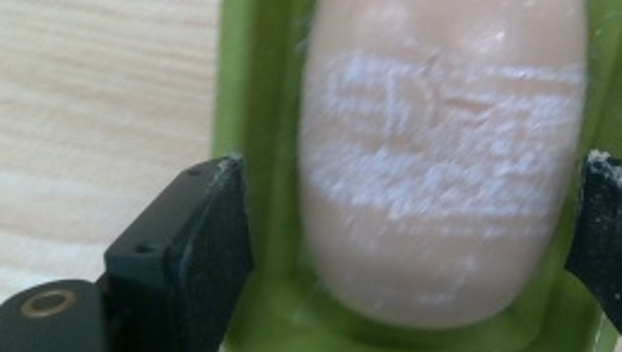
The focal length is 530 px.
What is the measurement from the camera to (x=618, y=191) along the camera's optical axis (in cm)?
7.6

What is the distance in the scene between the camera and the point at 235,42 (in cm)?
10.0

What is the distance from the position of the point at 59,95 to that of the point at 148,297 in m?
0.10

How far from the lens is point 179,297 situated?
70mm

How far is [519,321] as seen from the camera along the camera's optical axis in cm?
12.5

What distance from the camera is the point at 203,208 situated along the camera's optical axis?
3.11 inches

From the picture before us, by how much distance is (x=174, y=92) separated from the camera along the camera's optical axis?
0.14m

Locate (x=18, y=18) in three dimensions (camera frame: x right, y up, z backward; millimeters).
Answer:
(-74, 40, -144)

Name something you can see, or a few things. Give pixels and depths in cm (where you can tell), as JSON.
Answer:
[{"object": "pale soap bar", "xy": [439, 92]}, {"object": "green soap dish", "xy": [259, 32], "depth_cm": 10.2}]

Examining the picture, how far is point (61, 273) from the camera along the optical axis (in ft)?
0.54

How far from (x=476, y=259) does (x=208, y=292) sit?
39mm

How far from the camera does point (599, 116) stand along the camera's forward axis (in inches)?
4.38

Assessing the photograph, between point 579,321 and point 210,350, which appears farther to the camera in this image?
point 579,321

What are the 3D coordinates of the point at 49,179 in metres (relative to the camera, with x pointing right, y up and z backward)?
(-0.071, -0.001, -0.155)

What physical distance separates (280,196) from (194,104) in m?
0.04

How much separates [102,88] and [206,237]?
0.08m

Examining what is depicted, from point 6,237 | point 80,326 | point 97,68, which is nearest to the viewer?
point 80,326

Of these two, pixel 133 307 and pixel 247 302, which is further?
pixel 247 302
